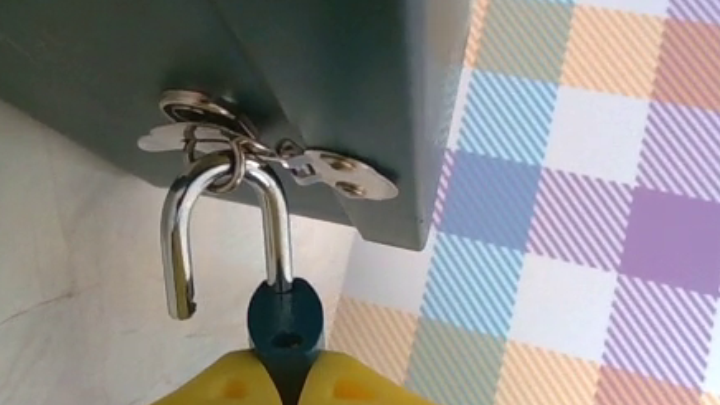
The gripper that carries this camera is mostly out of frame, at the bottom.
* **distance, fingertips to the silver shackle (cm):** 3
